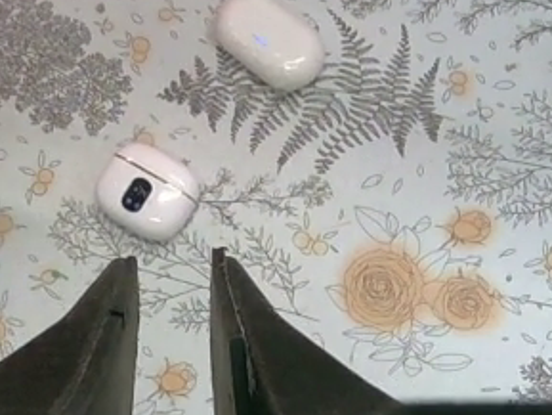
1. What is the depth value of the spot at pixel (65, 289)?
Maybe 406 millimetres.
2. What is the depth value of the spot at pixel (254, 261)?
Maybe 408 millimetres.
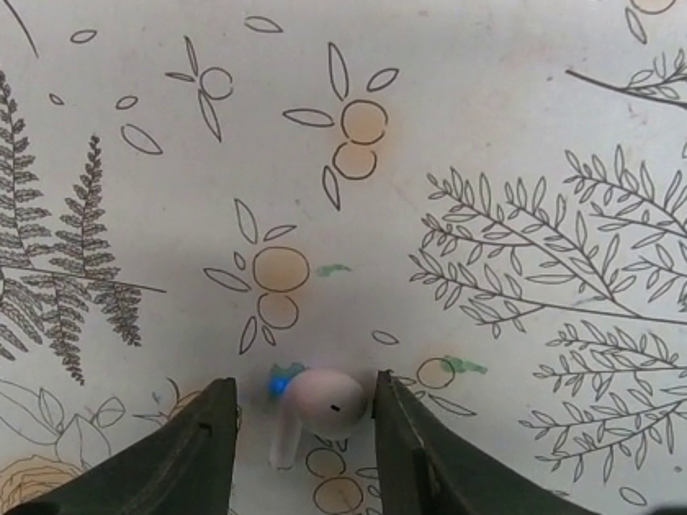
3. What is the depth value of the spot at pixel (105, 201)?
Maybe 144 millimetres.
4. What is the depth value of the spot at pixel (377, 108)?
Maybe 135 millimetres.
